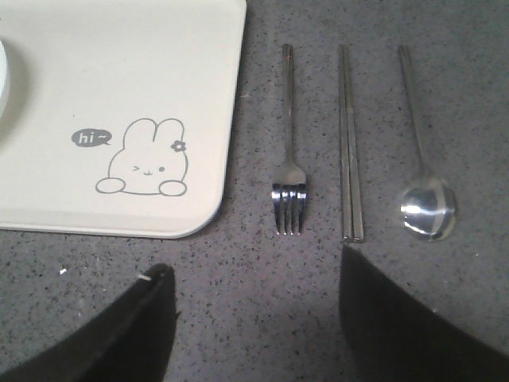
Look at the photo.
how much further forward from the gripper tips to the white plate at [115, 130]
21.3 cm.
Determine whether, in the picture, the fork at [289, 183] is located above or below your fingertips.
Above.
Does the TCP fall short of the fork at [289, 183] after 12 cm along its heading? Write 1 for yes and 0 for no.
1
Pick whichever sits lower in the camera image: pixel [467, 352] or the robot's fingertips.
Pixel [467, 352].
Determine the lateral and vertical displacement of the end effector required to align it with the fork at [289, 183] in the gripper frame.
Right: 2.3 cm, down: 3.1 cm.
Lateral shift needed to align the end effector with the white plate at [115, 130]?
Left: 11.5 cm.
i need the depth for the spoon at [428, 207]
27.4 cm.
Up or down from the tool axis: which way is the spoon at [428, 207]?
Down.
